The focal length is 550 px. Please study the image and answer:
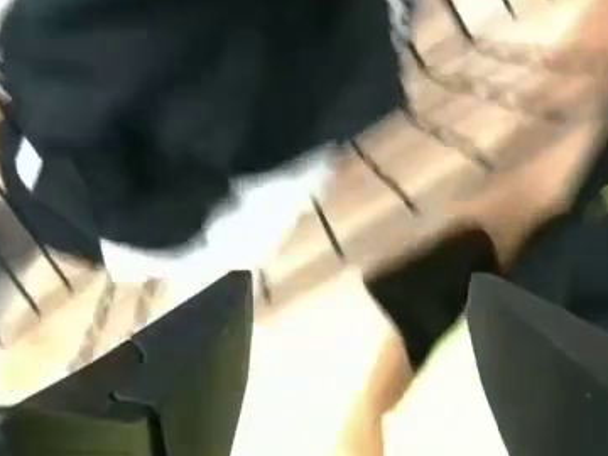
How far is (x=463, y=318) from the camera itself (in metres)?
0.296

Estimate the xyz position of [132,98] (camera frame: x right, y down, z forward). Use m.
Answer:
(-0.054, -0.041, 0.172)

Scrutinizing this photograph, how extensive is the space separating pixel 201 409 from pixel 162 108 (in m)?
0.121

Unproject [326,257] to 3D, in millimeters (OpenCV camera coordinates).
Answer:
(13, 16, 306)

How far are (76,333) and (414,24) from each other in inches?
9.83

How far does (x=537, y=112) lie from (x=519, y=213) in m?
0.057

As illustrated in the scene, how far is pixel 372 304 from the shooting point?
31.2 centimetres

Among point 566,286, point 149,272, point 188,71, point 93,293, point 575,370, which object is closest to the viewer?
point 575,370

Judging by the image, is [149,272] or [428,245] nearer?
[149,272]

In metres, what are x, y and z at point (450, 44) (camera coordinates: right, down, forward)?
(0.078, -0.098, 0.287)

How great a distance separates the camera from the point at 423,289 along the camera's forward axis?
29.8cm

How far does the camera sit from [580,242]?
25.8cm

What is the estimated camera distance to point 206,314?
3.34 inches

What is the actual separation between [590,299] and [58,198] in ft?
0.769

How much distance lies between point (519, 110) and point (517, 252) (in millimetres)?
78

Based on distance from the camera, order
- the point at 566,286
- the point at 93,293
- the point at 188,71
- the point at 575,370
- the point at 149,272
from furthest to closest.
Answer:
1. the point at 93,293
2. the point at 566,286
3. the point at 149,272
4. the point at 188,71
5. the point at 575,370

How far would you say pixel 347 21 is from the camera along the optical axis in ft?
0.566

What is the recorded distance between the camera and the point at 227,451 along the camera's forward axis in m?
0.089

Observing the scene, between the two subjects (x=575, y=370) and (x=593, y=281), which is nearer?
(x=575, y=370)

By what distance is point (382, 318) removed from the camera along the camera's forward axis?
12.35 inches

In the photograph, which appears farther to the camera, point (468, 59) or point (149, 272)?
point (468, 59)

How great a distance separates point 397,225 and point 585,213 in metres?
0.096

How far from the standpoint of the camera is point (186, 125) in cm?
17.5
